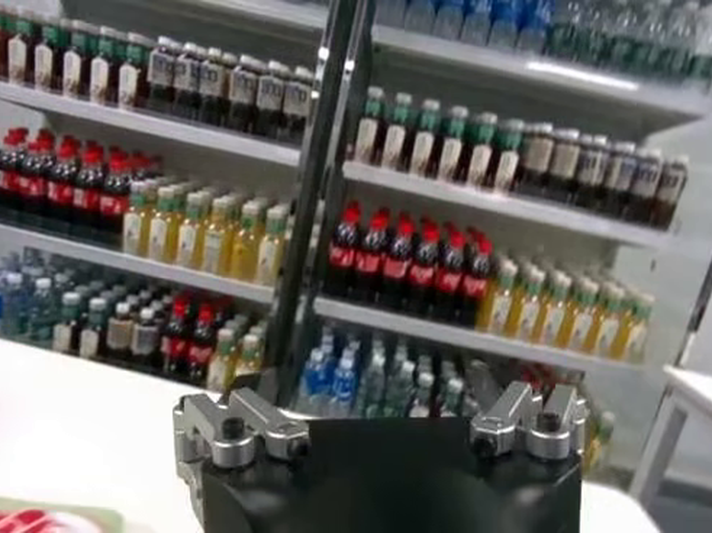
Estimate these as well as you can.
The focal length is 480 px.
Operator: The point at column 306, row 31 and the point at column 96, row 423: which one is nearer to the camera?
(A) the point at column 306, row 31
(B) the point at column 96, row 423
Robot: B
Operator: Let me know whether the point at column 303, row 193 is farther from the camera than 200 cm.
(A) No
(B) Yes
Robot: A
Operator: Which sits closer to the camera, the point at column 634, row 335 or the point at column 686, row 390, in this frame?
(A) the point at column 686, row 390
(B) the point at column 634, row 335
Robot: A
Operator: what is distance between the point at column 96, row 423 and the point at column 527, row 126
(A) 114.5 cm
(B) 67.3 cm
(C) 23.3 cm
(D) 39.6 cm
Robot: A
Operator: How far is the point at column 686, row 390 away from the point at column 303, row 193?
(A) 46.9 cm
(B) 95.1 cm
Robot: B
